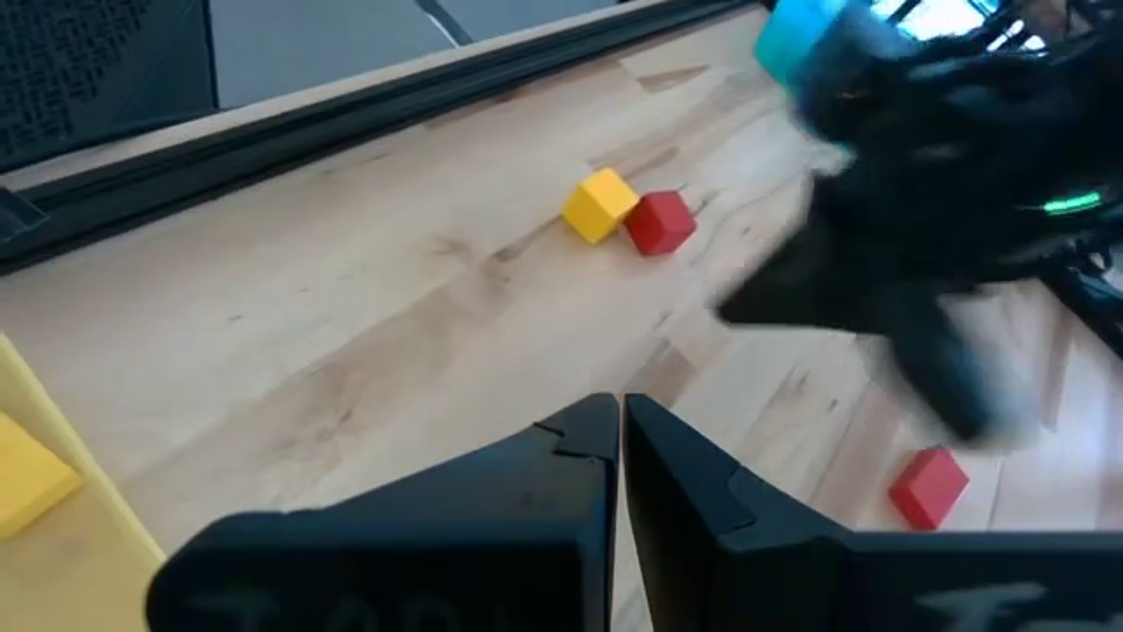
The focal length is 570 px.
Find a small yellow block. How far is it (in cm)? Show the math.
Pixel: (602, 202)
Edges: (575, 229), (623, 181)
Apparent span = sqrt((623 - 575)^2 + (229 - 181)^2) = 68 px
Actual span: about 4.2 cm
Depth = focal length * actual span / apparent span = 570 * 4.2 / 68 = 35.2 cm
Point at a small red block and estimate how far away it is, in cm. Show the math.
Pixel: (660, 222)
Edges: (637, 245), (681, 200)
Apparent span = sqrt((681 - 637)^2 + (245 - 200)^2) = 63 px
Actual span: about 4.0 cm
Depth = focal length * actual span / apparent span = 570 * 4.0 / 63 = 36.2 cm
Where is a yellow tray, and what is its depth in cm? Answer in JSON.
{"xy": [79, 562], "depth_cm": 19.0}
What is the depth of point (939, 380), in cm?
17.7
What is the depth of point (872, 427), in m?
0.391
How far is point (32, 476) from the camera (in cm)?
18.6
